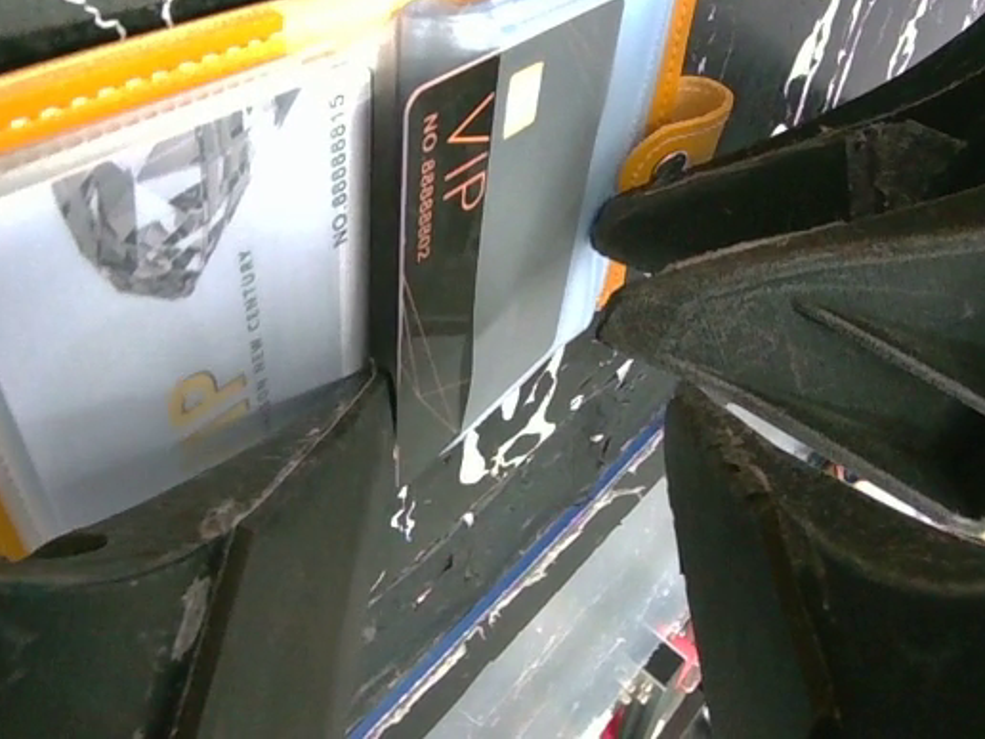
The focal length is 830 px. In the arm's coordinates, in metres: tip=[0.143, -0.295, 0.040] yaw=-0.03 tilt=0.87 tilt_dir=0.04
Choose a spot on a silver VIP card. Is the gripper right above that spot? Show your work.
Silver VIP card: at (130, 266)
Spot straight below the gripper: (468, 349)
Offset right in the image ≈ -0.046 m
Offset up in the image ≈ 0.054 m
Image right, in the arm's axes = (cos(yaw), sin(yaw)) = (cos(-0.03), sin(-0.03)) = (1.000, -0.030)
Image up, in the arm's axes = (-sin(yaw), cos(yaw)) = (0.030, 1.000)
Move = offset right × image right + offset up × image up = -0.046 × (1.000, -0.030) + 0.054 × (0.030, 1.000) = (-0.044, 0.055) m
Target = tip + move = (0.143, -0.295) + (-0.044, 0.055) = (0.099, -0.240) m
Length of the move = √((-0.044)² + 0.055²) = 0.070 m
Lined up (within 0.02 m)? 0.070 ≥ 0.02, so no
